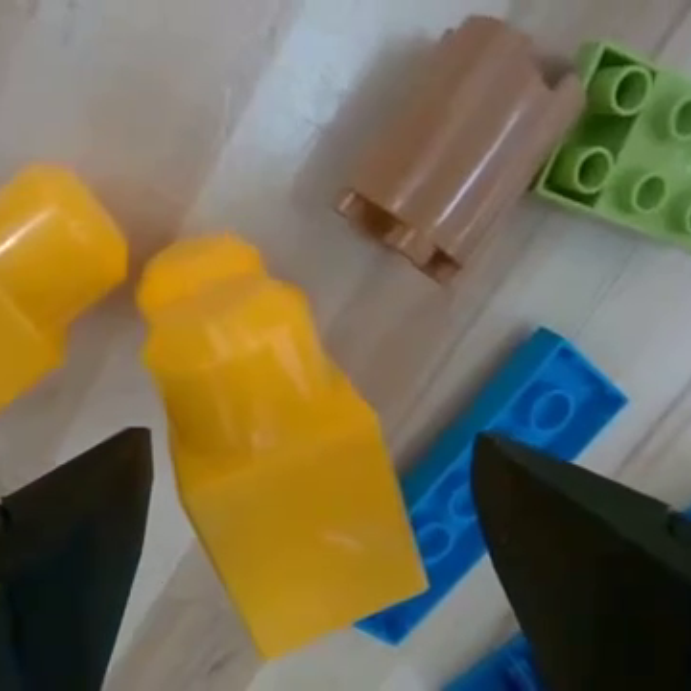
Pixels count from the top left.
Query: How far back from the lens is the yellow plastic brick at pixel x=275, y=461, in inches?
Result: 3.5 in
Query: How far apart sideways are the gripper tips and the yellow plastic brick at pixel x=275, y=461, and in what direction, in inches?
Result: 0.3 in to the left
